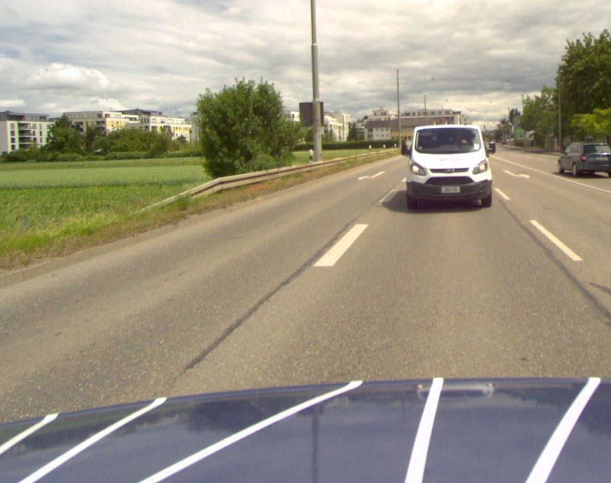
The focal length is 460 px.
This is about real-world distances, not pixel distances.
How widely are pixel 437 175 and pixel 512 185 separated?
6.82m

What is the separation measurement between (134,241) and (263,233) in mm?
2065

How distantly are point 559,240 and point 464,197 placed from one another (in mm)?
2763

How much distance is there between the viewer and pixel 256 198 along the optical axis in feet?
43.7

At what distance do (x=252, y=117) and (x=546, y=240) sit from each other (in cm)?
1020

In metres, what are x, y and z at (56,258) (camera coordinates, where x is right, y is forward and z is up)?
(-3.08, 7.39, -0.12)

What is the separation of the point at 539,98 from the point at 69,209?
64.9m

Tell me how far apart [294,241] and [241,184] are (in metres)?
6.28

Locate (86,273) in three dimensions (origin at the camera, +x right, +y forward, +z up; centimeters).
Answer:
(-277, 749, -33)

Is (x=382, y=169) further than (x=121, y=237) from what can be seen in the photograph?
Yes

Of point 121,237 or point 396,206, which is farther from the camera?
point 396,206

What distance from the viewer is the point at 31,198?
32016 mm

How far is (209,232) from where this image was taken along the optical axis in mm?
9964

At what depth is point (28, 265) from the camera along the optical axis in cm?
711

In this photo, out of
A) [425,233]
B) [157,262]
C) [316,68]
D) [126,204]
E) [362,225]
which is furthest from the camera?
[126,204]

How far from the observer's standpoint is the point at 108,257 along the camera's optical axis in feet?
26.3

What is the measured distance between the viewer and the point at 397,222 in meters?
9.66

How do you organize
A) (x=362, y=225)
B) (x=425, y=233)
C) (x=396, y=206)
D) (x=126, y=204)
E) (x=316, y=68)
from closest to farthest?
(x=425, y=233), (x=362, y=225), (x=396, y=206), (x=316, y=68), (x=126, y=204)

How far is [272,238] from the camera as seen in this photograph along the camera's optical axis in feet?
29.4

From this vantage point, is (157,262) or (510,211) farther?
(510,211)

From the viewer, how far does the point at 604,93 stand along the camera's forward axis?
1736 inches

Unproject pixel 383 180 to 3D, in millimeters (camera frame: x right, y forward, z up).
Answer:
(3212, 19197, 2437)

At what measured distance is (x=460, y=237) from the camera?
7.72 meters
